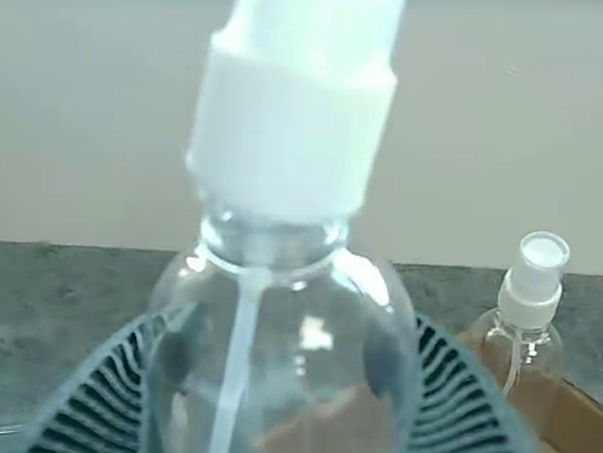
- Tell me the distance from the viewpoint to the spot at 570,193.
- around 0.426m
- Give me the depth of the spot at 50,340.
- around 0.393m
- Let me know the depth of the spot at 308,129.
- around 0.070m
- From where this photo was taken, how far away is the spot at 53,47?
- around 0.405m
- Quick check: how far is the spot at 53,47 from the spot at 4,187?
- around 0.132m
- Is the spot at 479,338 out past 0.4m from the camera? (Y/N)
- N
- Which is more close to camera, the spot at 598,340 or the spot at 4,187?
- the spot at 598,340
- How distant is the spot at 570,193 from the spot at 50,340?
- around 0.373m
